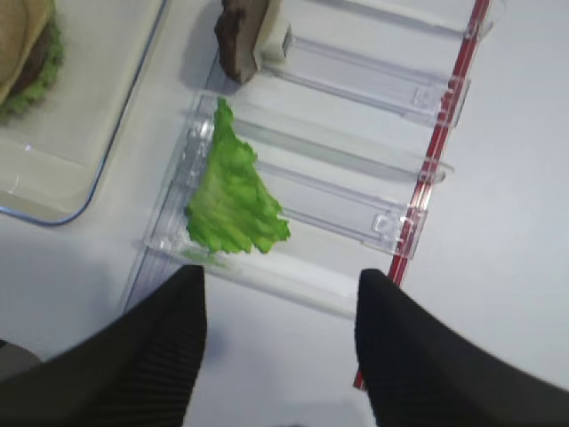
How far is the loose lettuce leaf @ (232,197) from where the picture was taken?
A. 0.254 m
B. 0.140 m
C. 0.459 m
A. 0.254 m
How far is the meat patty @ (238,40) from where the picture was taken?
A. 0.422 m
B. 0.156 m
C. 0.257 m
C. 0.257 m
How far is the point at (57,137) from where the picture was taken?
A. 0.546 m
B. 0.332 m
B. 0.332 m
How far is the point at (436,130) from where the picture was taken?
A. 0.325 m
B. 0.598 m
A. 0.325 m
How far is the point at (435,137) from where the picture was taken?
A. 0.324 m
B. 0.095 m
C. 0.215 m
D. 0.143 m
A. 0.324 m
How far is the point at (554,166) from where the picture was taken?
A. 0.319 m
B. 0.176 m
A. 0.319 m
